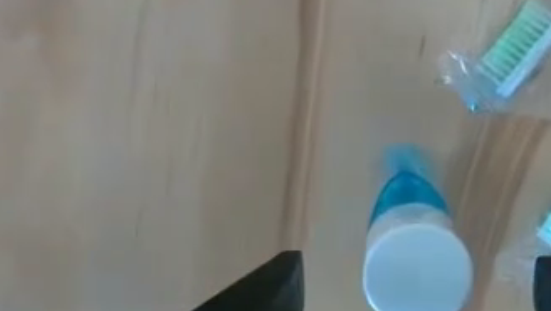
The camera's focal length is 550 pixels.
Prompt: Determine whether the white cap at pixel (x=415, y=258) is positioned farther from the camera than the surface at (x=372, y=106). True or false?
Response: false

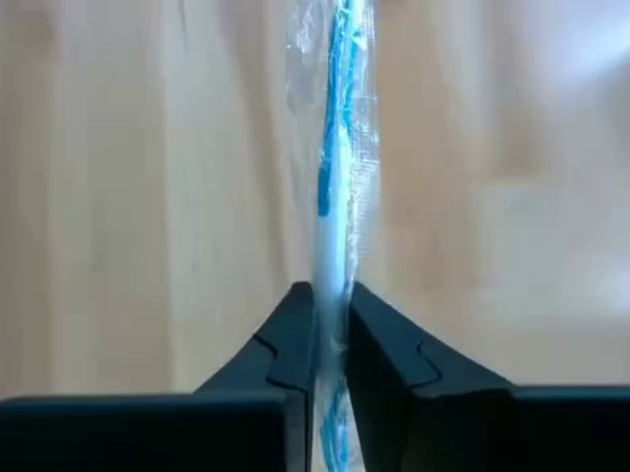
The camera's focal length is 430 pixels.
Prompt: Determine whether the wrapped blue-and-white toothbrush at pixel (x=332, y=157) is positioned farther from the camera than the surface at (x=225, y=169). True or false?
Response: false

